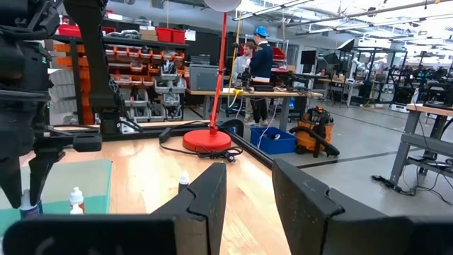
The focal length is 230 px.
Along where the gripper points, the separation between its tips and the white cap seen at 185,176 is 280 mm.
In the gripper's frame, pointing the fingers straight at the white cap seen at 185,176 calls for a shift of 92 mm left and 181 mm down.
